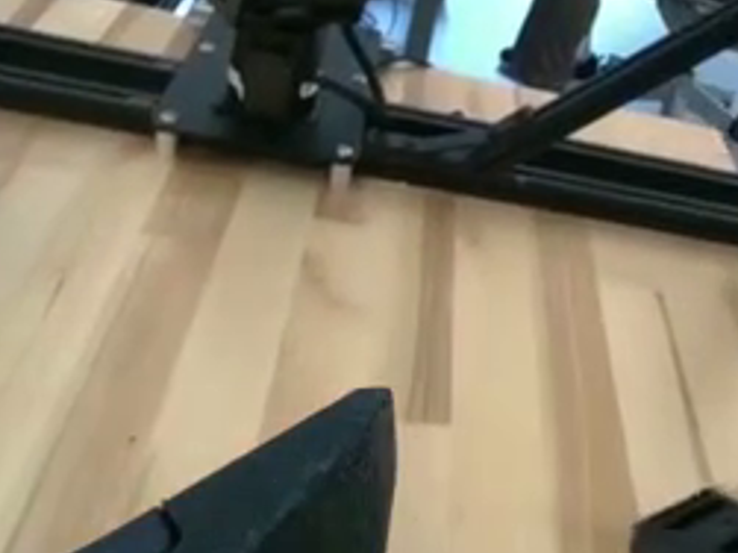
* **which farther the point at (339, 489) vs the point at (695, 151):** The point at (695, 151).
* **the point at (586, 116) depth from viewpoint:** 604 millimetres.
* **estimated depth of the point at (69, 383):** 459 millimetres.
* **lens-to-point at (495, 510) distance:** 427 millimetres.
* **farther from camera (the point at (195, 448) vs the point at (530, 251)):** The point at (530, 251).
